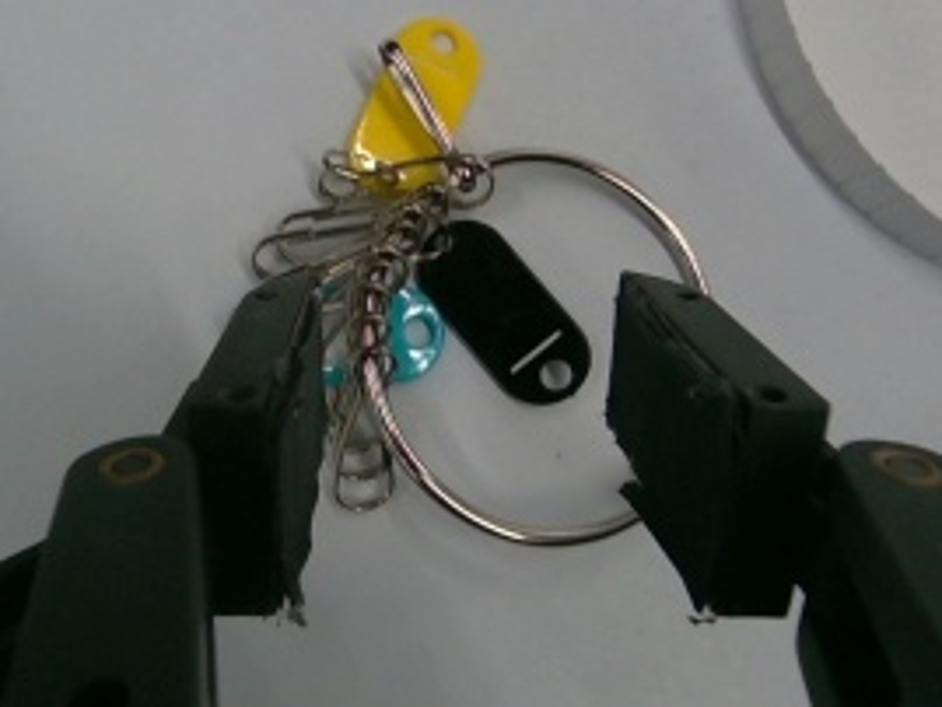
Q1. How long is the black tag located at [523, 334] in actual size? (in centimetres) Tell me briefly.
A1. close to 4.2 centimeters

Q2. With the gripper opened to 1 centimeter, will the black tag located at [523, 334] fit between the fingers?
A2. No.

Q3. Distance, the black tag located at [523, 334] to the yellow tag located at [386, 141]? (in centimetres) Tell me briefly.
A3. About 5.4 centimeters, straight-line.

